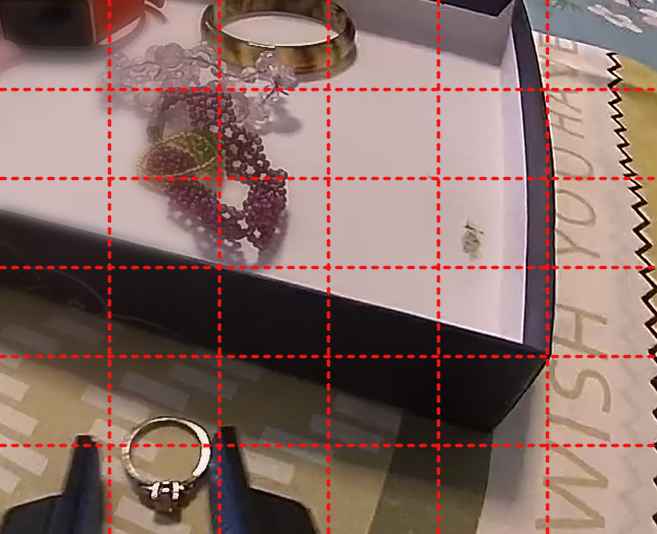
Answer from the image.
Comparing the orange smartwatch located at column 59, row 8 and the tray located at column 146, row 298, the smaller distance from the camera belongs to the tray.
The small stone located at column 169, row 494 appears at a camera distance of 116 mm.
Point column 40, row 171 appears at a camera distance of 177 mm.
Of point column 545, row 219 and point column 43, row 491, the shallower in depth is point column 43, row 491.
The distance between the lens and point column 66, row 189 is 173 mm.
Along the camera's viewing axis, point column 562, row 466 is 135 mm out.
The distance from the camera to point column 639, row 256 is 188 mm.
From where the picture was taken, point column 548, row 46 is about 262 mm away.
